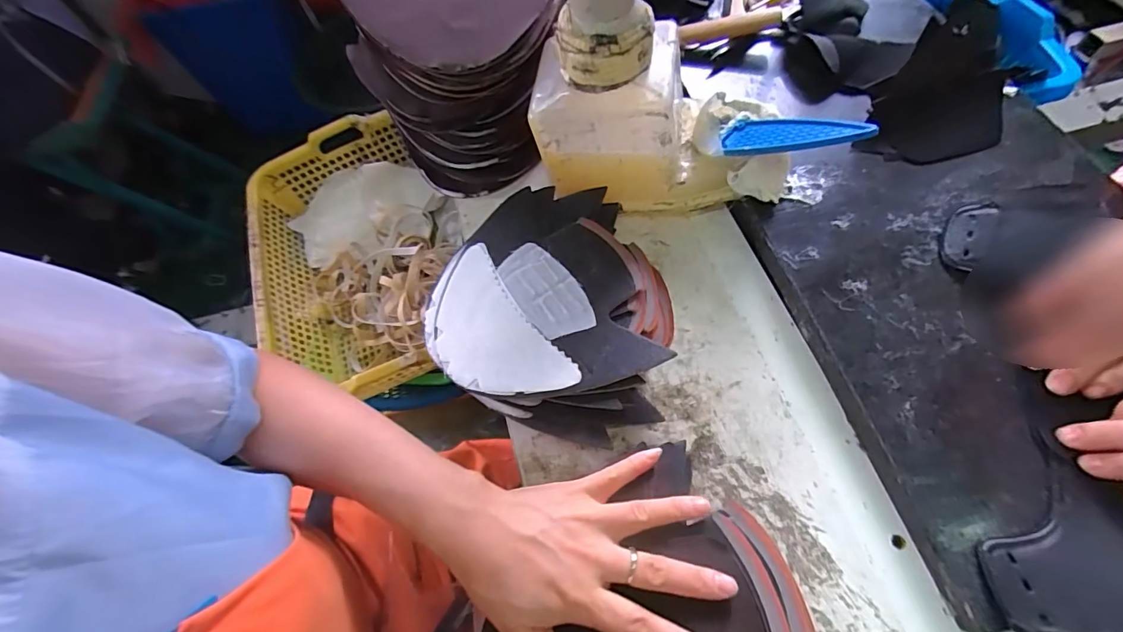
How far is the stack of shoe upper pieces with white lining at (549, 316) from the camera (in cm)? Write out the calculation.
Opposite edges: (598, 187), (598, 448)
Actual size ≈ 22.0 cm
Size in pixels = 448 - 187 = 261 px
Focal length ≈ 470 px
Depth = focal length · actual size / size in pixels = 470 · 22.0 / 261 = 39.6 cm
